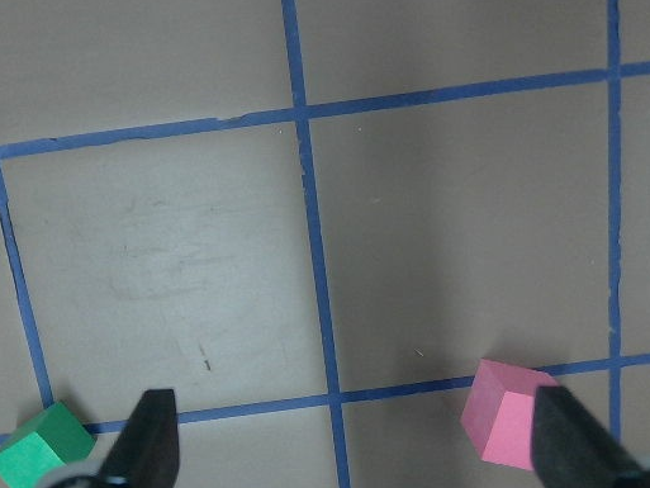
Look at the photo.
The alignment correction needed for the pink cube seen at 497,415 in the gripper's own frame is 12.1 centimeters right and 13.9 centimeters down.
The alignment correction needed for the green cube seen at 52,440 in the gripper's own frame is 21.9 centimeters left and 16.5 centimeters down.
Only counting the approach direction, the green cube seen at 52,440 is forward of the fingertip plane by 26.7 centimeters.
